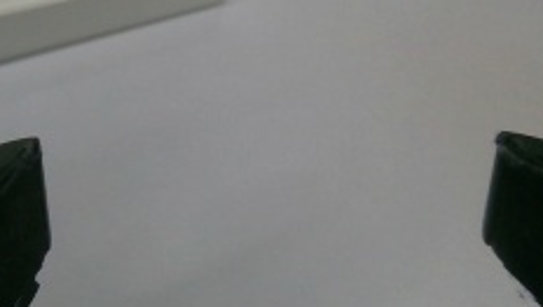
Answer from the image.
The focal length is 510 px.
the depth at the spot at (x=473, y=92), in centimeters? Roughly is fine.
around 28 cm
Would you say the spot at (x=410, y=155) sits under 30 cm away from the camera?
yes
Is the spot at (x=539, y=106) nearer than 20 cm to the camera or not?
no
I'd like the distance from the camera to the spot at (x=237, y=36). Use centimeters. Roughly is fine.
around 27 cm
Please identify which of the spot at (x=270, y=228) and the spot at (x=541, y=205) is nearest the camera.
the spot at (x=541, y=205)
